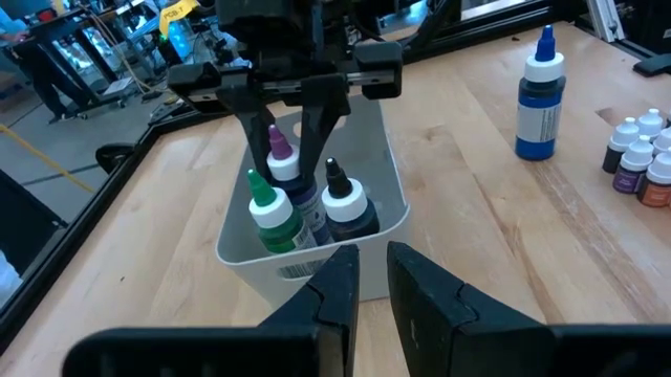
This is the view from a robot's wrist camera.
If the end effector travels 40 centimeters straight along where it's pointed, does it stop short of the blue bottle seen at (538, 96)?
No.
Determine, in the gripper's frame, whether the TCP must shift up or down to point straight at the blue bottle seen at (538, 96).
In the gripper's own frame, pointing straight at the blue bottle seen at (538, 96) requires the gripper to move up.
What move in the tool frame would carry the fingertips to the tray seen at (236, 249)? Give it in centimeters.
Using the gripper's own axes, the move from the fingertips to the tray seen at (236, 249) is 8.7 centimeters left, 7.2 centimeters down and 12.7 centimeters forward.
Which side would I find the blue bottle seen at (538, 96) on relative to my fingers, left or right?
With respect to the fingers, the blue bottle seen at (538, 96) is located on the right.
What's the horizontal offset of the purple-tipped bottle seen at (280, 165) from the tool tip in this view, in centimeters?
Taken left-right from the claw, the purple-tipped bottle seen at (280, 165) is located 5.2 centimeters left.
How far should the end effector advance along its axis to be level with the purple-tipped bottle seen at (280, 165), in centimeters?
Measured along the approach axis, the fingertips are short of the purple-tipped bottle seen at (280, 165) by 14.1 centimeters.
